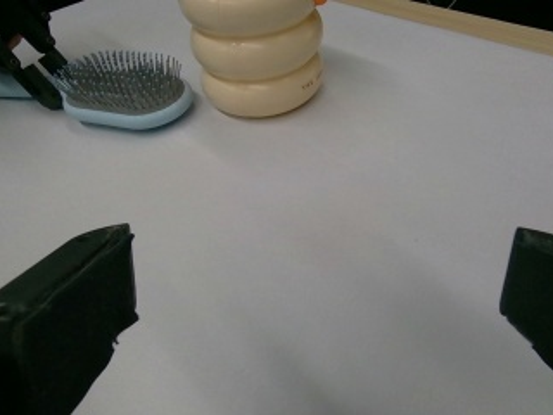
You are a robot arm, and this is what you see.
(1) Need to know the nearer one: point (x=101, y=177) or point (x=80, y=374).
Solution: It looks like point (x=80, y=374) is nearer.
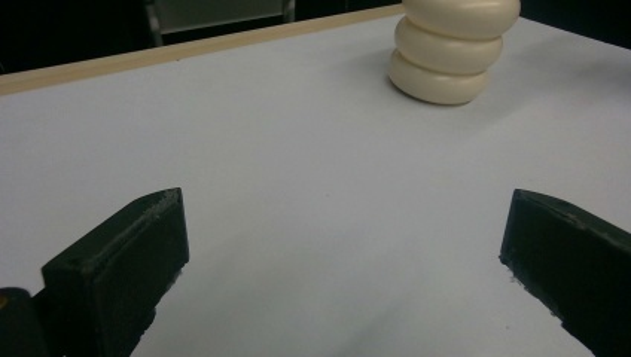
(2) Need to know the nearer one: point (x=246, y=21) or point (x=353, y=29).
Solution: It looks like point (x=353, y=29) is nearer.
